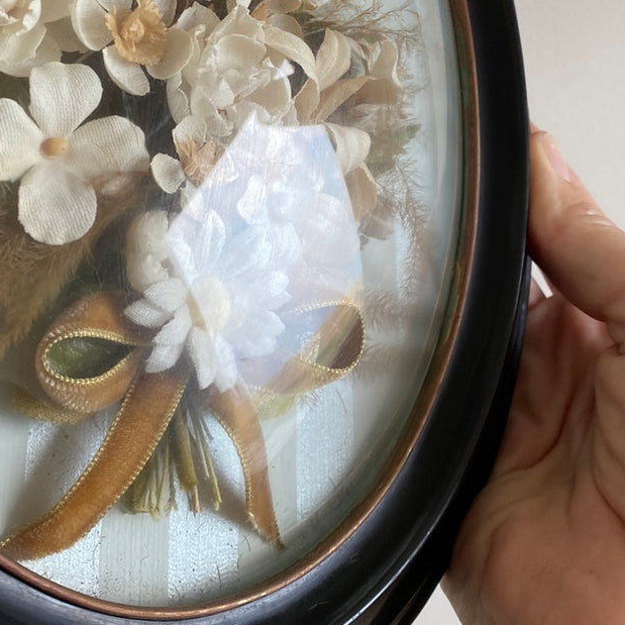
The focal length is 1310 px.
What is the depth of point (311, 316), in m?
0.37
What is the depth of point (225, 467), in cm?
34.6
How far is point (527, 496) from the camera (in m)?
0.44
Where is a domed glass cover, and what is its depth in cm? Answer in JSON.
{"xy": [98, 72], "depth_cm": 32.6}
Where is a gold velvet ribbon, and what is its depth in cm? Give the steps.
Location: (148, 407)
Edges: (1, 541), (361, 349)
Span in pixels = √((361 − 1)² + (541 − 349)²) = 408 px
Actual span ≈ 10.1 cm
Distance = focal length × actual span / span in pixels = 1310 × 10.1 / 408 = 32.4 cm
